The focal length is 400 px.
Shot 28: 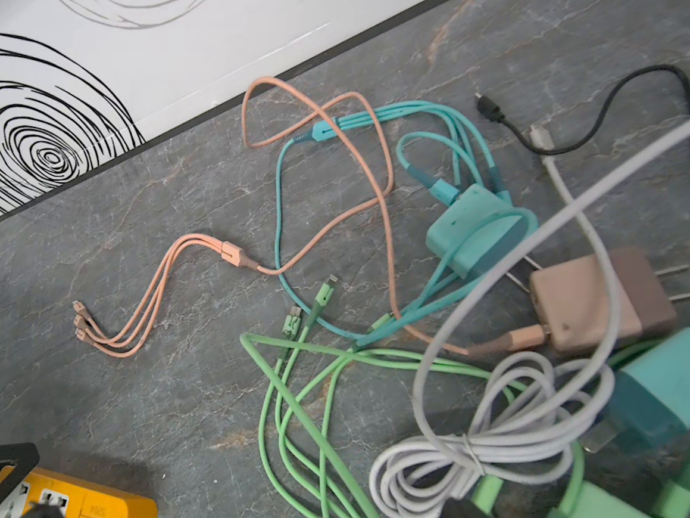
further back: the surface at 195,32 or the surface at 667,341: surface at 195,32
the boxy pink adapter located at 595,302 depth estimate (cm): 22
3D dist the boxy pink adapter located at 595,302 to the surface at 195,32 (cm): 41
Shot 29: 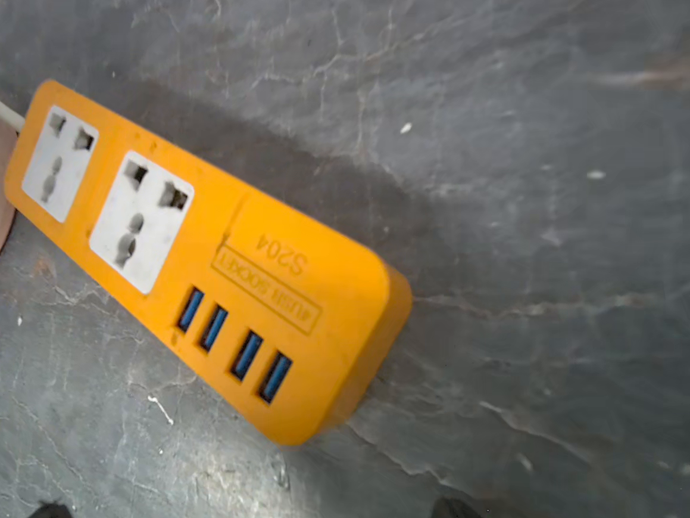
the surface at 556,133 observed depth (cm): 12
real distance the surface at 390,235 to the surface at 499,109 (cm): 4
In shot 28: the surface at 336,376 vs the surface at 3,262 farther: surface at 3,262
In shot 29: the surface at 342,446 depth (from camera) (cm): 12
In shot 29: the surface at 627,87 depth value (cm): 11
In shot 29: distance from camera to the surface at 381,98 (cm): 13
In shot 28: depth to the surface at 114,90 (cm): 44
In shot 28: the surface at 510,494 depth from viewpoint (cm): 22
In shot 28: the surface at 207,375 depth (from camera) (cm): 29
